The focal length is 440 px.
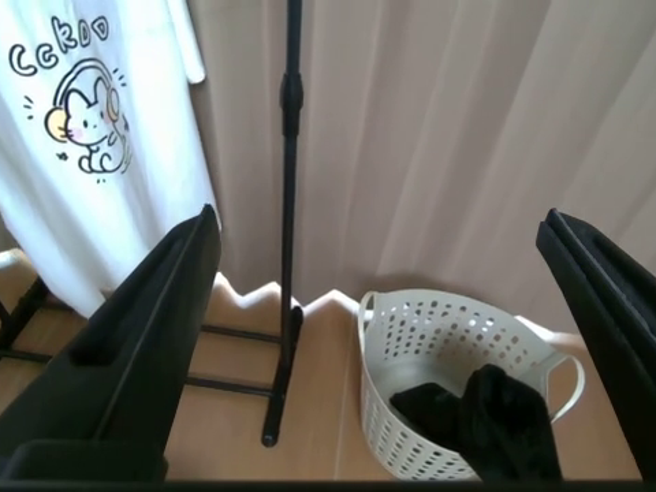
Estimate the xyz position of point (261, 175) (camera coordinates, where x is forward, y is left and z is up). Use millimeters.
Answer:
(1021, 151, 161)

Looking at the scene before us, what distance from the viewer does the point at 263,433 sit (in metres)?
1.06

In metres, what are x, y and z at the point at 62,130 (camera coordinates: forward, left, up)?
(0.691, 0.408, 0.178)

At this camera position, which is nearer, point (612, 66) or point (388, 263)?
point (612, 66)

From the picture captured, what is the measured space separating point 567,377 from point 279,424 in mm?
667

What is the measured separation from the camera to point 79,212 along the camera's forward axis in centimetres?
79.4

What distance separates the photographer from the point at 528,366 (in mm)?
914

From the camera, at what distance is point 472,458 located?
753 millimetres

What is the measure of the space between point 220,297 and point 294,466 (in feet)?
1.77

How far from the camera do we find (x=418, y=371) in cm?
116.2

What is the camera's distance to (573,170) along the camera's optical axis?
90.2cm

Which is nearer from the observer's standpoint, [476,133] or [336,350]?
[476,133]

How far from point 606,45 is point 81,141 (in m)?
0.88

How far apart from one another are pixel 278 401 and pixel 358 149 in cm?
65.0

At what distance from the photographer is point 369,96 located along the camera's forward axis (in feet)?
2.73

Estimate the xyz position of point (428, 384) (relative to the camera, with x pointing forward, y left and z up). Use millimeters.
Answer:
(1149, -266, -367)

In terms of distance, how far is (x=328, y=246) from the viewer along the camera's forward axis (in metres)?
1.16

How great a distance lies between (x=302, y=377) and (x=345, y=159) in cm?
60.1

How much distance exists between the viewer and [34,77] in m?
0.62

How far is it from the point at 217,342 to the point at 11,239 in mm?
647

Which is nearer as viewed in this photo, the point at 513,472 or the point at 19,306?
the point at 513,472
